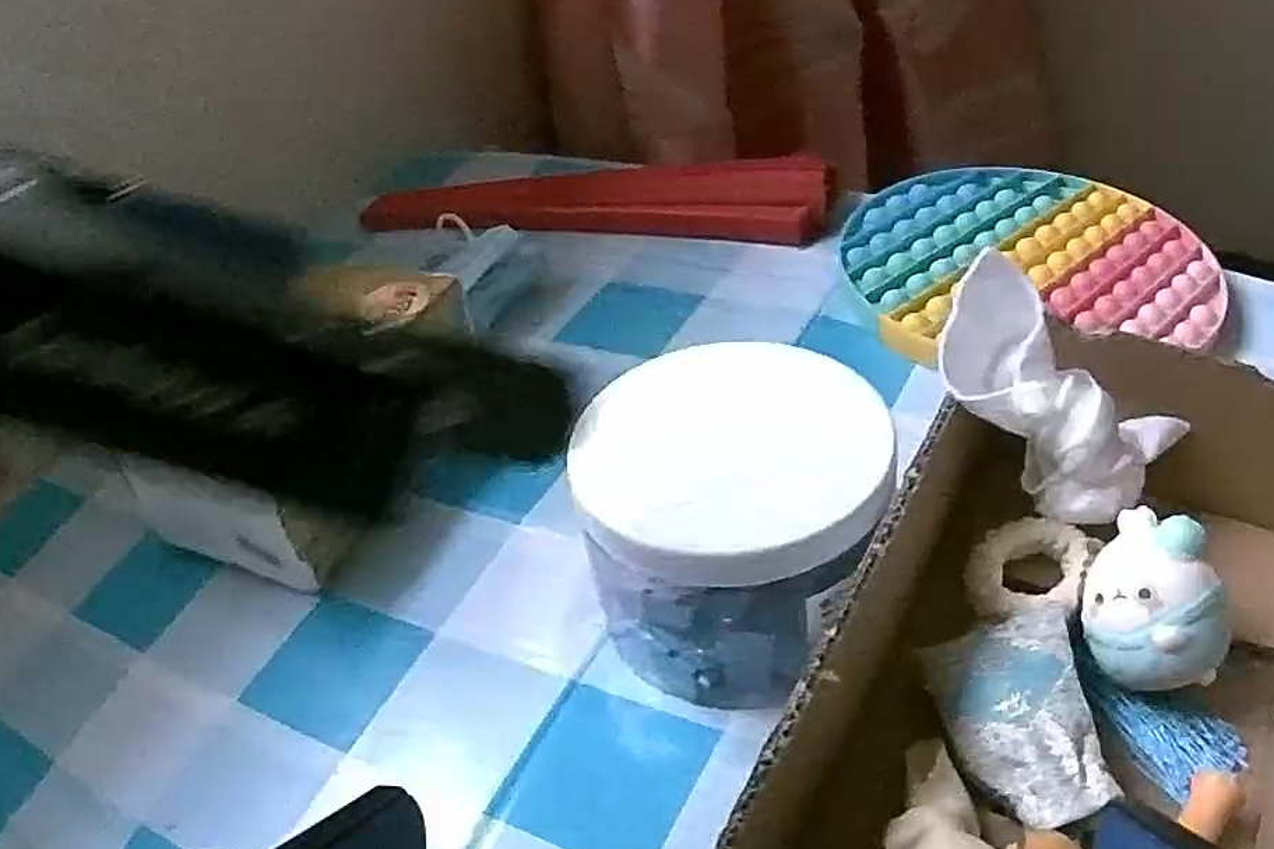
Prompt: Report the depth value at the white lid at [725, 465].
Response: 29.1 cm

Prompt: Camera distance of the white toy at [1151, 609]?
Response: 27.7 cm

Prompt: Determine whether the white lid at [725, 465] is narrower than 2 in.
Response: no

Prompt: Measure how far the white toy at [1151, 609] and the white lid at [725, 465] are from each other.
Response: 12.6 cm

